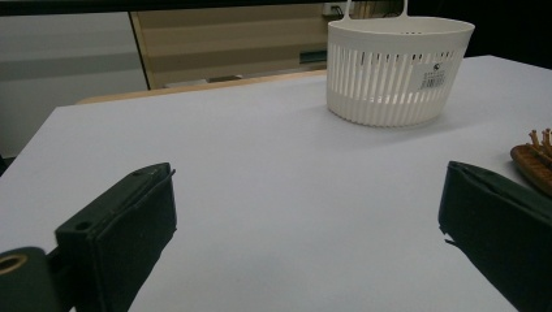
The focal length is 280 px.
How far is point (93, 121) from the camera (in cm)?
34.7
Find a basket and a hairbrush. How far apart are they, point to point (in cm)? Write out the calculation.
Basket: at (397, 72), depth ~ 28.2 cm
Hairbrush: at (534, 167), depth ~ 22.6 cm
Offset in the image plane ~ 12.7 cm
Depth offset = 28.2 - 22.6 = 5.6 cm
Distance = sqrt(offset in the image plane**2 + depth offset**2) = sqrt(12.7**2 + 5.6**2) = 13.9 cm
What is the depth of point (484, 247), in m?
0.075
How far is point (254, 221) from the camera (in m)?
0.202
